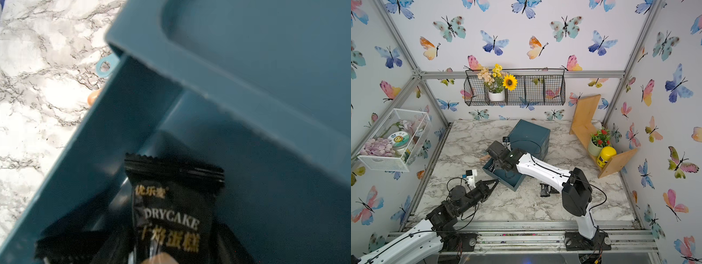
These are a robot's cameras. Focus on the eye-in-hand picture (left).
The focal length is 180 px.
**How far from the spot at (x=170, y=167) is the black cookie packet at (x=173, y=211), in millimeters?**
They're about 19mm apart.

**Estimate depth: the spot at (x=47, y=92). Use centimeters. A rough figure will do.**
Roughly 32cm from the viewpoint.

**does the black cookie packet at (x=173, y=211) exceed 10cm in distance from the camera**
no

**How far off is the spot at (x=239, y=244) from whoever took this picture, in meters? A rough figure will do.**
Estimated at 0.08m.

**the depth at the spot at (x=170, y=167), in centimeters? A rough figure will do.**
Close to 9cm.

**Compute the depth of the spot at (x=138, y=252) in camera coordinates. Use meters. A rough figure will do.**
About 0.08m.

